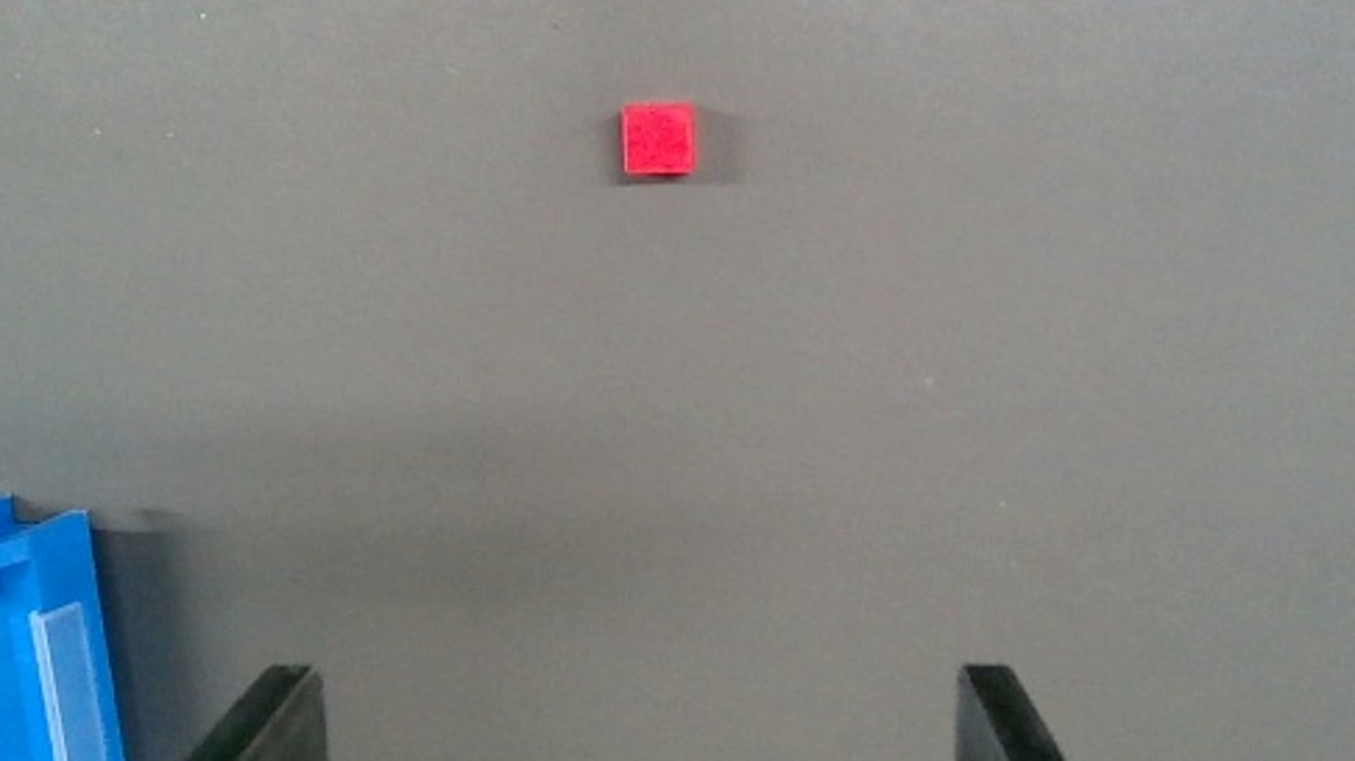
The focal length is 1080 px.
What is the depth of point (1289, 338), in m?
0.605
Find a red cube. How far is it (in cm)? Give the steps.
Location: (656, 126)
Edges: (659, 104), (659, 177)
Apparent size = 177 - 104 = 73 px
Real size: about 3.9 cm
Distance = focal length * real size / apparent size = 1080 * 3.9 / 73 = 57.7 cm
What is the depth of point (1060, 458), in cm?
62.5
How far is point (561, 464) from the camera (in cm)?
63.8
